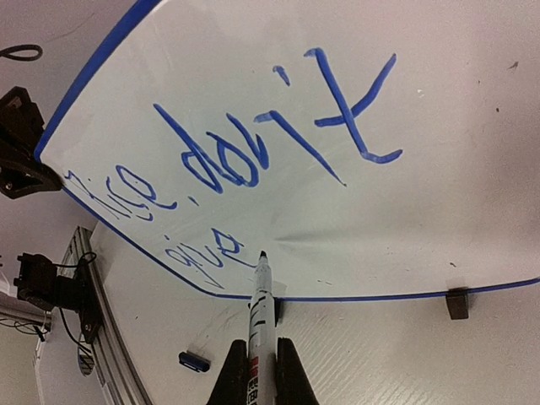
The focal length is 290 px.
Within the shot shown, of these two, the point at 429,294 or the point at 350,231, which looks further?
the point at 429,294

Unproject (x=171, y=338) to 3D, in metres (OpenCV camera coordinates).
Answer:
(-0.115, 0.168, 0.323)

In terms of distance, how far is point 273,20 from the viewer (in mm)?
66

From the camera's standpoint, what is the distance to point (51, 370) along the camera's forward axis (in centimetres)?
54.6

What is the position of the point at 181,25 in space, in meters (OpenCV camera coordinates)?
(-0.024, -0.052, 0.072)

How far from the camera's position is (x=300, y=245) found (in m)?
0.155

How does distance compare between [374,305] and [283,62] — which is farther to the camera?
[374,305]

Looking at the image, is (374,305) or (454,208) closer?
(454,208)

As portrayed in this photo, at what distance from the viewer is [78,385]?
427 millimetres

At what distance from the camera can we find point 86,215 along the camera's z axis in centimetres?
61.7

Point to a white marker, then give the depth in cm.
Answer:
[261, 329], 10.1 cm

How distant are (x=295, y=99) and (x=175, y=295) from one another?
0.323m

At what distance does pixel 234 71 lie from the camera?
82 millimetres

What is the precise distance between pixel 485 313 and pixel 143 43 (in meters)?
0.240

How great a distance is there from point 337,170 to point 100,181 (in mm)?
139

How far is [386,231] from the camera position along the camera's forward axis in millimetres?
125

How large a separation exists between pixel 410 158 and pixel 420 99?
23 millimetres

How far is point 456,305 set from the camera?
0.490ft
